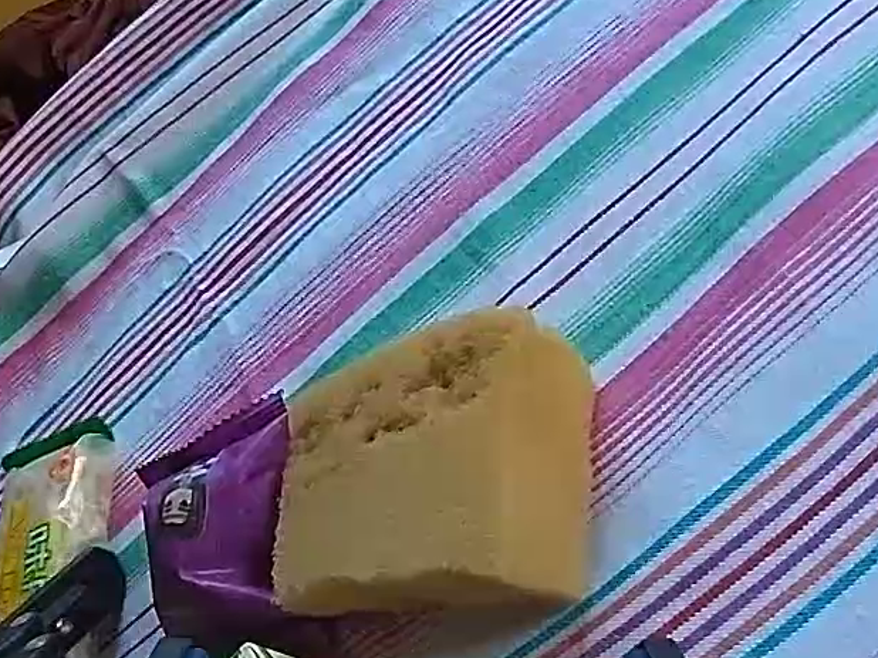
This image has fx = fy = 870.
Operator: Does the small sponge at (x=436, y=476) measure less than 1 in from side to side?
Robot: No
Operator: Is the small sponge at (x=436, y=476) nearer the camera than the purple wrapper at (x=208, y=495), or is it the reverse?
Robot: The nearer one is the small sponge.
